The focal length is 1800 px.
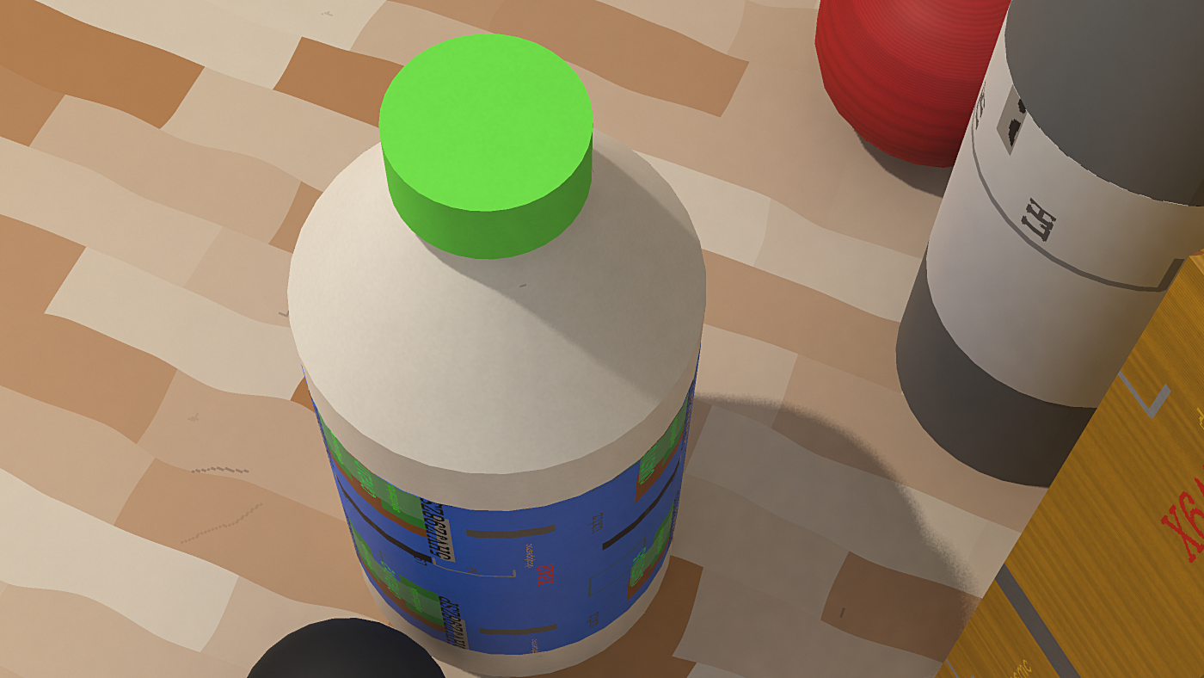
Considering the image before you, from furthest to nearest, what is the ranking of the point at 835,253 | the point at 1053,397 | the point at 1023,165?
the point at 835,253
the point at 1053,397
the point at 1023,165

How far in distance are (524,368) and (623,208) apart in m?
0.029

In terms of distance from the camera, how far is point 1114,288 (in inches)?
12.43

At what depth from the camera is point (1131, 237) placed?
0.988 feet

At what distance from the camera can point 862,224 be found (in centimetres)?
42.2

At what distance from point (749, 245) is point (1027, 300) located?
0.324ft

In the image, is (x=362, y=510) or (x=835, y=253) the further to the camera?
(x=835, y=253)

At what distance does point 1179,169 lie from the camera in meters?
0.282

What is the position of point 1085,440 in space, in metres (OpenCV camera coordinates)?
(0.070, 0.015, 0.260)

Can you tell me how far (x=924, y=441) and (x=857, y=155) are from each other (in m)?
0.076

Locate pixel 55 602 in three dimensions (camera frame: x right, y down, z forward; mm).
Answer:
(-114, 55, 376)

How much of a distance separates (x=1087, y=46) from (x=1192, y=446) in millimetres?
71

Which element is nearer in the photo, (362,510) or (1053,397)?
(362,510)

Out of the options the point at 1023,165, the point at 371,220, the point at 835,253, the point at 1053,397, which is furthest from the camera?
the point at 835,253

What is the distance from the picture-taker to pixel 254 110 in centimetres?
43.4

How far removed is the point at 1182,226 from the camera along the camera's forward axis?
0.969 feet

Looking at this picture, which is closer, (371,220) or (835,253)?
(371,220)

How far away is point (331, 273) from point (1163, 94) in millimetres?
129

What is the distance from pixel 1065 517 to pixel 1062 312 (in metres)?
0.061

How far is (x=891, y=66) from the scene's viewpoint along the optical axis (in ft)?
1.282

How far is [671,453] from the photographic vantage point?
0.312m

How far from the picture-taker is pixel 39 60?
44.0 cm

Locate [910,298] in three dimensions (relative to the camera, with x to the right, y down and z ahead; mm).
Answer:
(67, -9, 393)
